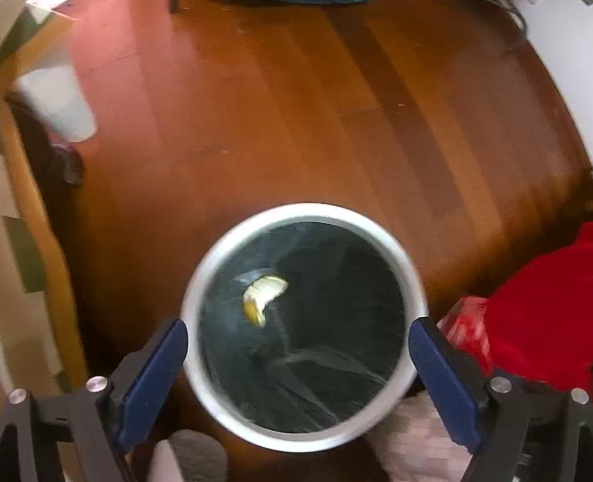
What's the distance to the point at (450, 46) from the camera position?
About 0.800 m
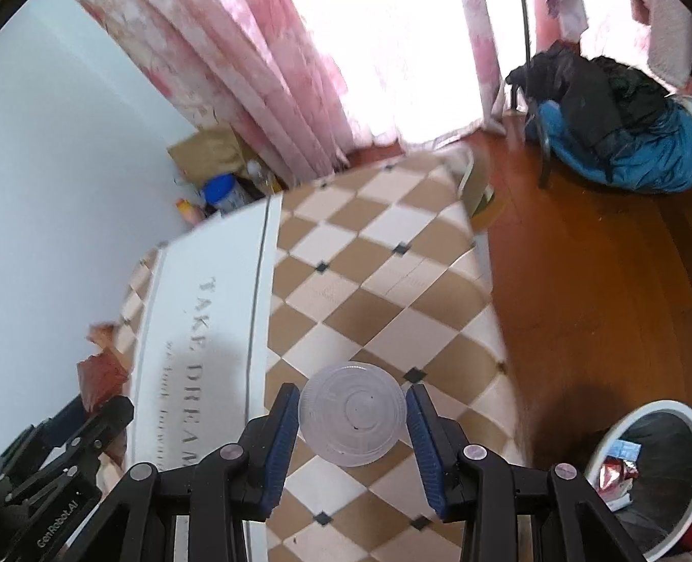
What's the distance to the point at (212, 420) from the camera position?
About 0.284 m
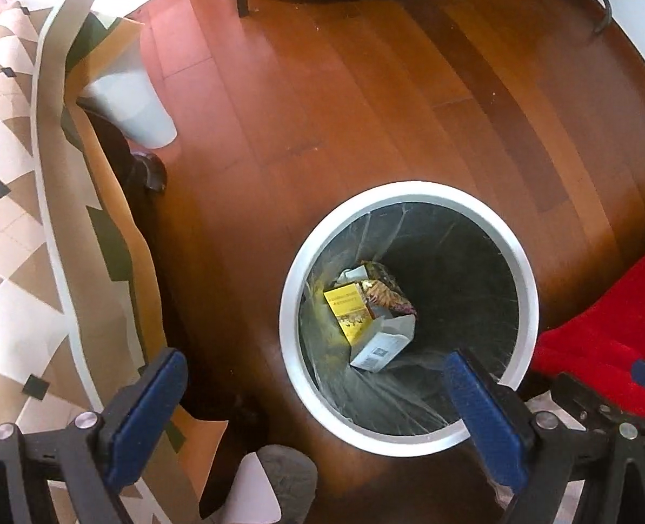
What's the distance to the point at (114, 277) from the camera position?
About 0.217 m
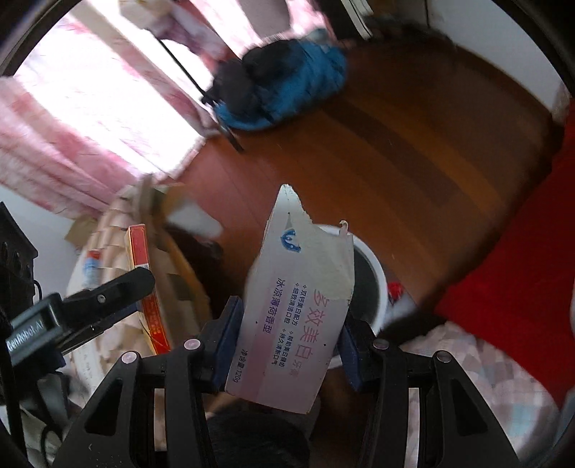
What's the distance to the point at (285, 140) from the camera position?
About 0.830 m
